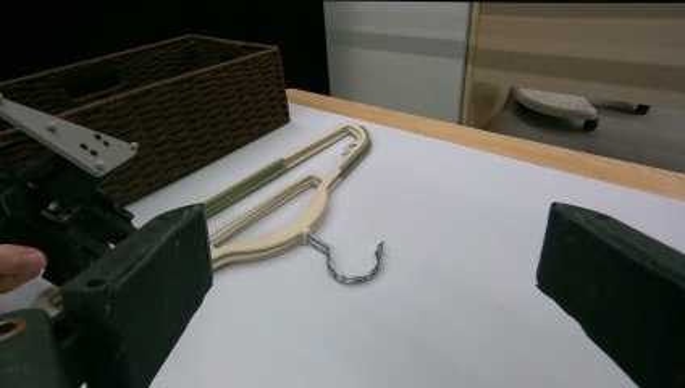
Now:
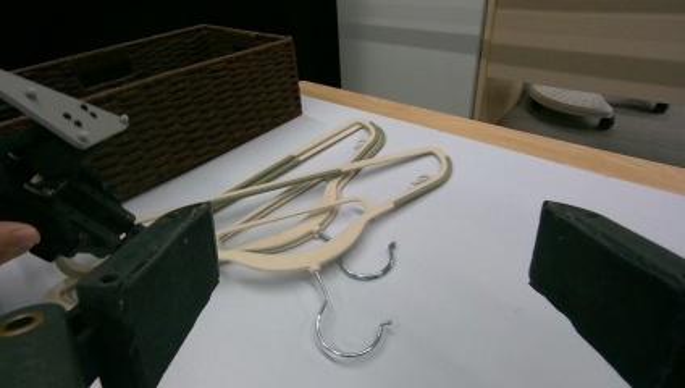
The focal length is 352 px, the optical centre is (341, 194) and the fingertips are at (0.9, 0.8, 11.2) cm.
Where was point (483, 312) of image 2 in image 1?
[470, 313]
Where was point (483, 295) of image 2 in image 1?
[470, 295]
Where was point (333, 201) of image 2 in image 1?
[322, 204]
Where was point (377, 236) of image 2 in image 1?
[365, 238]
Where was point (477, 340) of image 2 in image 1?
[464, 339]
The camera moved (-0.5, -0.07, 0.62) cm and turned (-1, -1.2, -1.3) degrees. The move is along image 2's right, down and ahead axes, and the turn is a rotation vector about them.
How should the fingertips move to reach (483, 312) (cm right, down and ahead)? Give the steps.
Match in image 1: (470, 313)
Lens distortion: small
With the camera's turn undone = (470, 313) rotated by (1, 1.2, 1.3) degrees = (475, 310)
Disparity in x = 475 - 483 = -8 px, too small to triangulate
Depth ~ 25.7 cm
Right of the camera ~ 10.5 cm
Down from the camera ~ 8.7 cm
From the fingertips = (right, down, depth) - fingertips = (10.5, 8.7, 25.7) - (0.9, 0.8, 11.2) = (9.6, 7.9, 14.5) cm
Between the fingers? no
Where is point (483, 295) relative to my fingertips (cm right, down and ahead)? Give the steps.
Match in image 1: (470, 295)
Lens distortion: small
With the camera's turn undone = (470, 295) rotated by (1, 1.2, 1.3) degrees = (475, 292)
Disparity in x = 475 - 483 = -8 px, too small to triangulate
Depth ~ 27.0 cm
Right of the camera = (x - centre x) * depth / focal length = (483 - 341) * 27.0 / 352 = 10.9 cm
Down from the camera = (y - centre y) * depth / focal length = (295 - 194) * 27.0 / 352 = 7.7 cm
From the fingertips = (right, down, depth) - fingertips = (10.9, 7.7, 27.0) - (0.9, 0.8, 11.2) = (10.0, 6.9, 15.8) cm
Between the fingers? no
